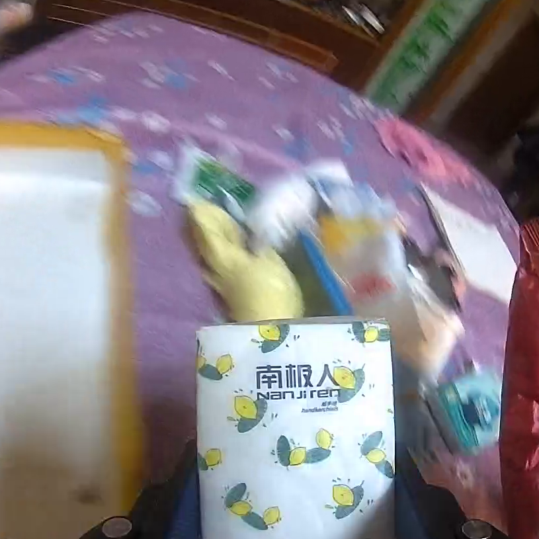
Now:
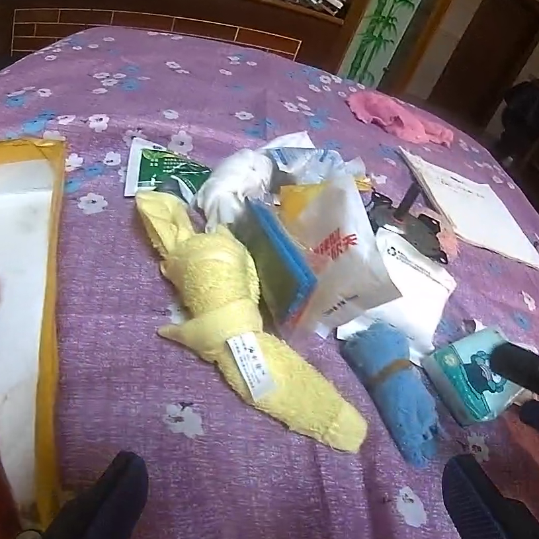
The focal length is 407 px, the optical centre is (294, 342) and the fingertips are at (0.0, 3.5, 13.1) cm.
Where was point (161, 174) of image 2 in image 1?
[209, 184]
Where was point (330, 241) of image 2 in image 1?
[368, 281]
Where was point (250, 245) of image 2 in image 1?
[295, 272]
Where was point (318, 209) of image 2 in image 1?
[360, 251]
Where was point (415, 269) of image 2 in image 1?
[433, 314]
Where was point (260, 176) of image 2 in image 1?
[305, 204]
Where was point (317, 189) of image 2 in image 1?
[357, 229]
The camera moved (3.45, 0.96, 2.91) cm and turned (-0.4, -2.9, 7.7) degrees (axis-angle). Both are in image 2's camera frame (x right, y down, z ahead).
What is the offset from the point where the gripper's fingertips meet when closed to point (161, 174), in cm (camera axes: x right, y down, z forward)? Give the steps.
Same point in image 1: (209, 184)
Lens distortion: too large to triangulate
Depth by eye ~ 27.7 cm
Right of the camera ~ -10.0 cm
Down from the camera ~ -12.6 cm
From the fingertips = (right, down, depth) - fingertips = (-10.0, -12.6, 27.7) - (0.0, 3.5, 13.1) = (-10.0, -16.1, 14.6) cm
Between the fingers? no
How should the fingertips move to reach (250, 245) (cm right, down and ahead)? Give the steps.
Same point in image 1: (295, 272)
Lens distortion: small
Corrected for the turn = (295, 272) rotated by (0.4, 2.9, -7.7) degrees = (306, 268)
Disparity in x = 306 - 250 = 56 px
Pixels from centre = 306 - 294 = 12 px
Depth = (focal length * move right - pixels from centre * move ahead) / disparity = (407 * 3.45 - 12 * 2.91) / 56 = (1404.15 - 34.92) / 56 = 1369.23 / 56 = 24.5 cm
Right of the camera = (x - centre x) * depth / focal length = (250 - 294) * 24.5 / 407 = -2.6 cm
Down from the camera = (y - centre y) * depth / focal length = (245 - 342) * 24.5 / 407 = -5.8 cm
From the fingertips = (right, down, depth) - fingertips = (-2.6, -5.8, 24.5) - (0.0, 3.5, 13.1) = (-2.6, -9.3, 11.4) cm
Between the fingers? no
